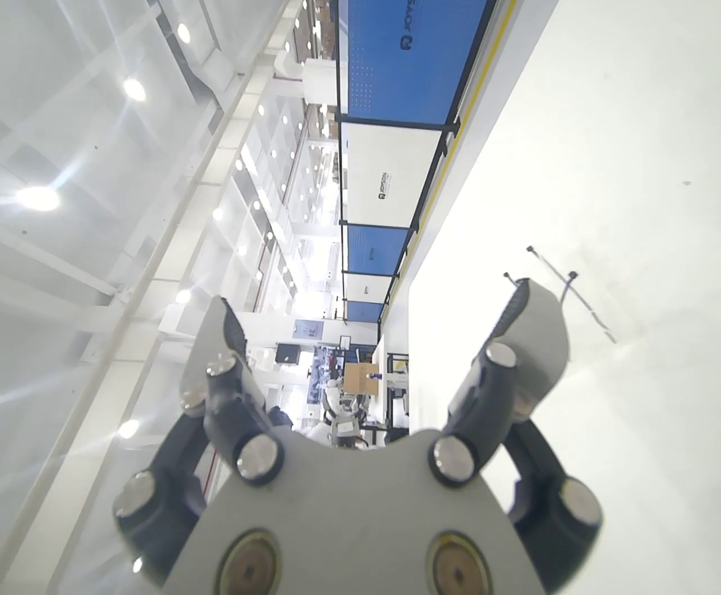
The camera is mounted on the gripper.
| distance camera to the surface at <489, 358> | 76 millimeters. |
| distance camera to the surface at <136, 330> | 2722 millimeters. |
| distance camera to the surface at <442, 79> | 1670 millimeters. |
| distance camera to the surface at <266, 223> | 5007 millimeters. |
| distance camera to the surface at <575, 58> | 265 millimeters. |
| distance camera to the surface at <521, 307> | 89 millimeters. |
